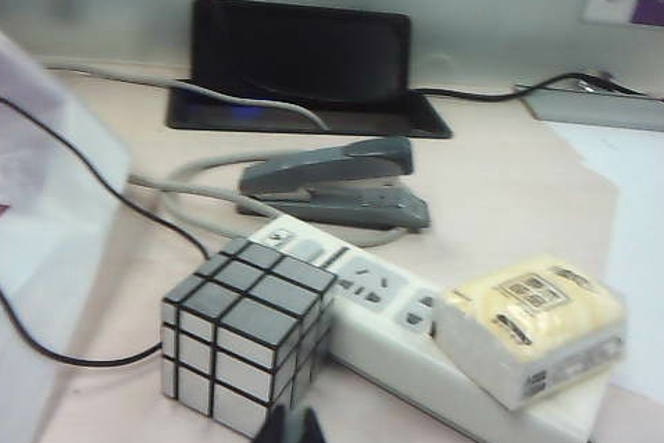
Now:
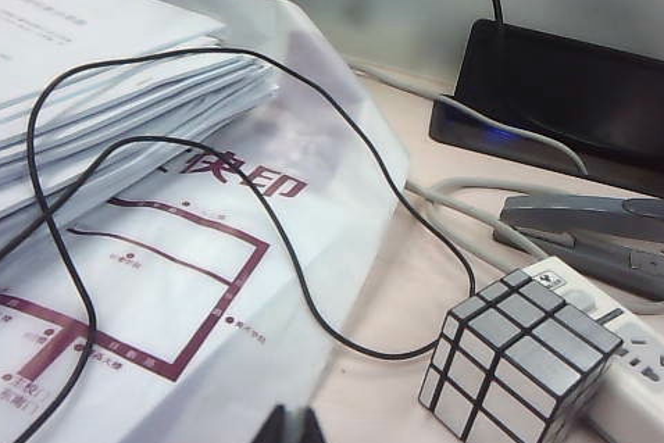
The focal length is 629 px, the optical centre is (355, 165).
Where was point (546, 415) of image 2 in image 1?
[269, 367]
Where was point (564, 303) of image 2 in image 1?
[282, 256]
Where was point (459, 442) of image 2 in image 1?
[207, 419]
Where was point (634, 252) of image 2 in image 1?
[363, 191]
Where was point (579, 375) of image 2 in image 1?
[296, 320]
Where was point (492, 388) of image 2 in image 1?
[219, 358]
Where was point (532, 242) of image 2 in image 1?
[271, 206]
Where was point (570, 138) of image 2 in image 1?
[307, 99]
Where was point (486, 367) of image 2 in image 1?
[209, 340]
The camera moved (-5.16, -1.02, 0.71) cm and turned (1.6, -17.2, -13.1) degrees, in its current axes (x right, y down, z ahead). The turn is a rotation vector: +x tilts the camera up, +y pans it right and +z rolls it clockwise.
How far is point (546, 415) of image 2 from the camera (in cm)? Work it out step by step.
In image 1: (269, 367)
Lens distortion: small
With the camera's turn undone = (269, 367) rotated by (-1.6, 17.2, 13.1) degrees = (412, 382)
Disparity in x = 412 - 546 = -134 px
Pixels from centre = 412 - 355 = 57 px
Depth = (focal length × move right - pixels from centre × move ahead) / disparity = (629 × (-5.16) - 57 × 0.71) / (-134) = (-3245.64 - 40.47) / (-134) = -3286.11 / (-134) = 24.5 cm
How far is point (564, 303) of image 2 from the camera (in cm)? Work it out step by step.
In image 1: (282, 256)
Lens distortion: small
With the camera's turn undone = (282, 256) rotated by (-1.6, 17.2, 13.1) degrees = (450, 277)
Disparity in x = 450 - 564 = -114 px
Pixels from centre = 450 - 355 = 95 px
Depth = (focal length × move right - pixels from centre × move ahead) / disparity = (629 × (-5.16) - 95 × 0.71) / (-114) = (-3245.64 - 67.45) / (-114) = -3313.09 / (-114) = 29.1 cm
